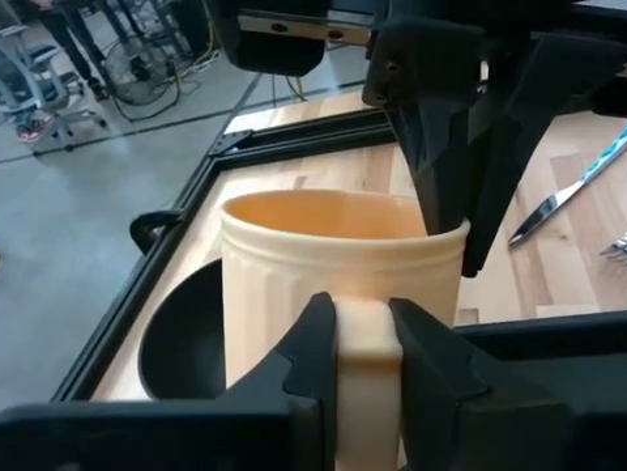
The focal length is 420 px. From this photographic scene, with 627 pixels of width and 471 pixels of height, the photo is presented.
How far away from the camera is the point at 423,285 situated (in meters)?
0.12

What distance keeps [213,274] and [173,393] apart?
110mm

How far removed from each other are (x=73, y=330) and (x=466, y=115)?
2.04 m

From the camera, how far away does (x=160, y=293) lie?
1.684ft

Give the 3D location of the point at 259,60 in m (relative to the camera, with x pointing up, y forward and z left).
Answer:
(0.067, 0.164, 0.021)

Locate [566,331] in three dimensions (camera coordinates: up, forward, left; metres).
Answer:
(-0.069, 0.297, -0.182)

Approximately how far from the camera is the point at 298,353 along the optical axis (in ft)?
0.24

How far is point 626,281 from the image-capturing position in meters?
0.33

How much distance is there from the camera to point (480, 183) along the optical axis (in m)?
0.14

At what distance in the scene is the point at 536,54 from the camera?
0.13m

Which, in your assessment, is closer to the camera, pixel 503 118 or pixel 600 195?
pixel 503 118

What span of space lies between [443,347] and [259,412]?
49 mm

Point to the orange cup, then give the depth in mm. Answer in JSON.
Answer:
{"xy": [340, 301], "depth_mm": 104}

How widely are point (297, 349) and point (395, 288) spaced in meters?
0.05

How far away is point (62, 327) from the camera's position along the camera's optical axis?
6.071ft

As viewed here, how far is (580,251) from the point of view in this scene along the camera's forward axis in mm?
365

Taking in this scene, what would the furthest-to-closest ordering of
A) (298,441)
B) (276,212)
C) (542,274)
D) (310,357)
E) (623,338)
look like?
1. (542,274)
2. (623,338)
3. (276,212)
4. (310,357)
5. (298,441)

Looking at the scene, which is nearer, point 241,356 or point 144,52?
point 241,356
